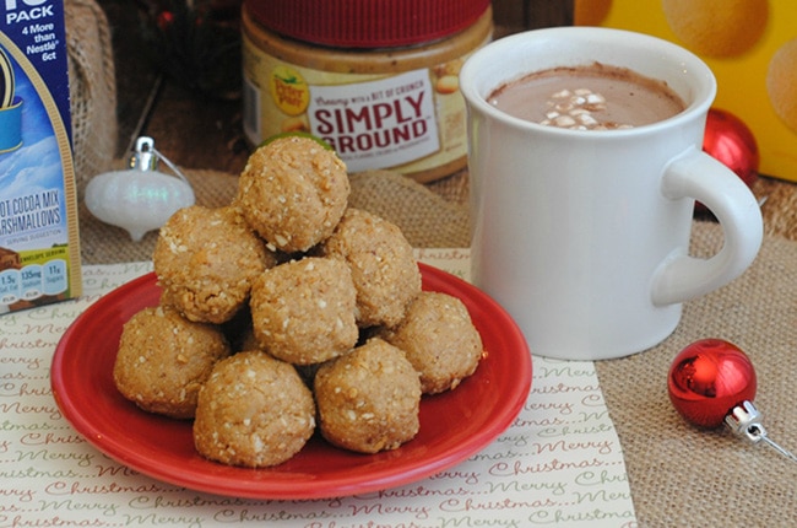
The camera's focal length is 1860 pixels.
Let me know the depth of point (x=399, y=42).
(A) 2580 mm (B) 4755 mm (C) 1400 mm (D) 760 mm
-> D
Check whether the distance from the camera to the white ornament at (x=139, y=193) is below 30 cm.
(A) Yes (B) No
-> B
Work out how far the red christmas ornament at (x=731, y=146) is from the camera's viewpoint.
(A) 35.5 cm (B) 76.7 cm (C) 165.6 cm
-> B
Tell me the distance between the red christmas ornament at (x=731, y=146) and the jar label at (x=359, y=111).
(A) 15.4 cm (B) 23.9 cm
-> A
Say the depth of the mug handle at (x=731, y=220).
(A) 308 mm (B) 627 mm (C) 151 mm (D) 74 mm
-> B
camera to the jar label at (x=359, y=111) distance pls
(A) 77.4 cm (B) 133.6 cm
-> A
